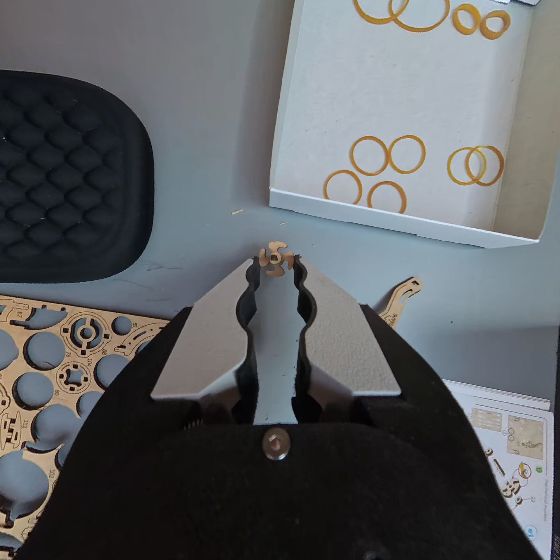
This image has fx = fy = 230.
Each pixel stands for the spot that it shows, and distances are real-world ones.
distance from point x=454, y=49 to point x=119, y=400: 11.1 inches.
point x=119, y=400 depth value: 2.4 inches.
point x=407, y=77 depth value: 6.7 inches.
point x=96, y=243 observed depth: 5.6 inches.
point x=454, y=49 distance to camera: 6.7 inches.
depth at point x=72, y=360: 6.2 inches.
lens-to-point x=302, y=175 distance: 6.6 inches.
